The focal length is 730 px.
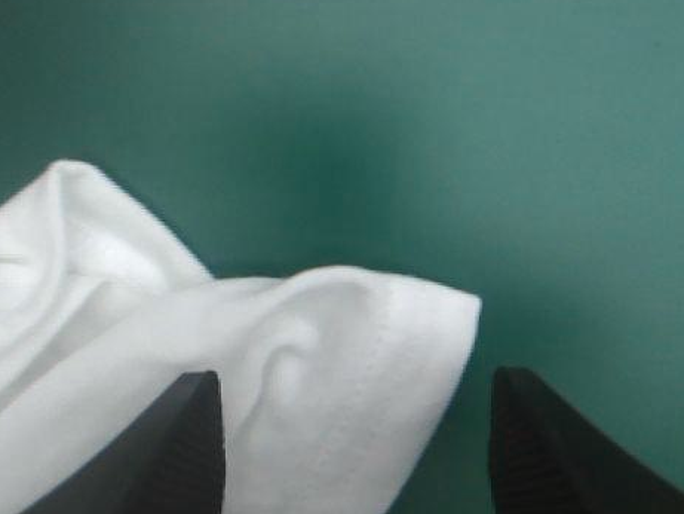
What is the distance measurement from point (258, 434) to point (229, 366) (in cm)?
1.4

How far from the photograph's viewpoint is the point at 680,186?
138mm

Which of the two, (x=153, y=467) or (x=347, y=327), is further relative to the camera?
(x=347, y=327)

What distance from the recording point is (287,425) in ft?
0.449

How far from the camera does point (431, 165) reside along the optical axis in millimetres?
137

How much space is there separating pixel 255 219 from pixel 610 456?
0.248 feet

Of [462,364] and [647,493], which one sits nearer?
[647,493]

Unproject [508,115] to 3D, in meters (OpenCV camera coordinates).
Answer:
(0.031, -0.026, 0.136)

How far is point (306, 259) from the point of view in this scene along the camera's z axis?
0.141m

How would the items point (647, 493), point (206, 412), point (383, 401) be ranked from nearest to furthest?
point (647, 493) < point (206, 412) < point (383, 401)

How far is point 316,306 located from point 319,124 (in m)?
0.034

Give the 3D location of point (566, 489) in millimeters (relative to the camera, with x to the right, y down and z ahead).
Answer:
(26, 27, 87)

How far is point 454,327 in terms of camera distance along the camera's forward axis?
0.447 feet

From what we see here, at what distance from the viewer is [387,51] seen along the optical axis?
134mm

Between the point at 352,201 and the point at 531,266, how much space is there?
0.036m

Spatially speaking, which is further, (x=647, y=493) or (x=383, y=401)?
(x=383, y=401)

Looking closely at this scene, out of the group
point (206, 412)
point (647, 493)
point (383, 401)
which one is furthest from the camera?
point (383, 401)

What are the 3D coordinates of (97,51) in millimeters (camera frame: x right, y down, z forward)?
(-45, -38, 134)

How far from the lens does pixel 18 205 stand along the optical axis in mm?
136

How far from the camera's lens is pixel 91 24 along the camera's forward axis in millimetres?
133

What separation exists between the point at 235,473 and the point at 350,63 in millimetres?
79

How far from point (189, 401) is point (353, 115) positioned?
0.200 feet

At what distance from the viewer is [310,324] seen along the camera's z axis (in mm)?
134
